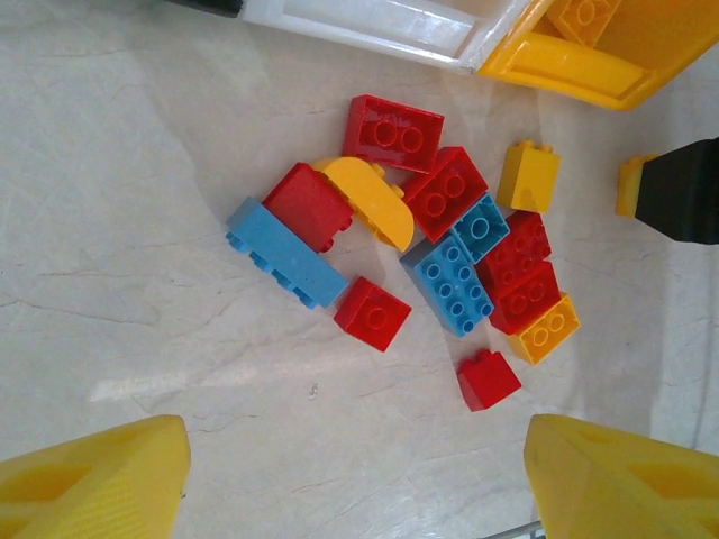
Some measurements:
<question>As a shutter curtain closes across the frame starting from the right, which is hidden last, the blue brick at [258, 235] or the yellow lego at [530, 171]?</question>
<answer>the blue brick</answer>
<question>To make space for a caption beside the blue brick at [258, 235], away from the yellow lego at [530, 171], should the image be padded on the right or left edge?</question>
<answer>left</answer>
